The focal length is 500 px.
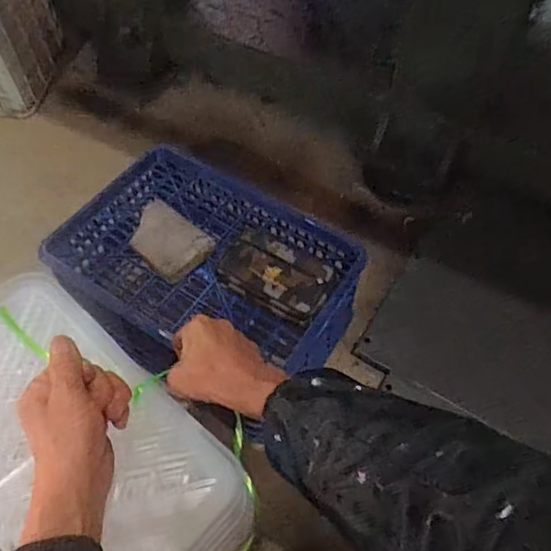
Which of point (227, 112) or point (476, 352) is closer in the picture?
point (476, 352)

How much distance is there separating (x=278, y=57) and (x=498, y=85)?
20.40 inches

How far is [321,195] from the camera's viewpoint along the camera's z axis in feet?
3.871

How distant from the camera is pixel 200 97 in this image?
131.9 centimetres

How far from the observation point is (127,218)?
893 millimetres

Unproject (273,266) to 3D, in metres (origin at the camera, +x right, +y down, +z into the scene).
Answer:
(-0.003, -0.013, 0.767)

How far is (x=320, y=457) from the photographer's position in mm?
353

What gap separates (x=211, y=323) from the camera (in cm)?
49.1

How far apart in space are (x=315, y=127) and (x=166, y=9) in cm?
50.1

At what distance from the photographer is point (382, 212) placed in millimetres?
1108

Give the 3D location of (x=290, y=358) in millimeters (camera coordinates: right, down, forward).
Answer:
(23, 122, 725)

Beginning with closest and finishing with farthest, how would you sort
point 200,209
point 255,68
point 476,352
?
point 200,209
point 476,352
point 255,68

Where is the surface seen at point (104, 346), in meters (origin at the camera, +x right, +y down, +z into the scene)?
(-0.171, 0.071, 0.496)

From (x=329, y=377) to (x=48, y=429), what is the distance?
0.216 m

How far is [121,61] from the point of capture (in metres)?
1.298

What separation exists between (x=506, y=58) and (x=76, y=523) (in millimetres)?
1062

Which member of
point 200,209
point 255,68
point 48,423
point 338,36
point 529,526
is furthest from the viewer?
point 255,68

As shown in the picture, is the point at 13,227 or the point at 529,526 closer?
the point at 529,526

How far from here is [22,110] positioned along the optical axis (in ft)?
4.040

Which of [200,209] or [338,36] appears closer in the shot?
[200,209]

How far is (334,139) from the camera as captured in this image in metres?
1.166

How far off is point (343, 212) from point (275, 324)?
1.632 ft

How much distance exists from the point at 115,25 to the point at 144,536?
1.244 metres
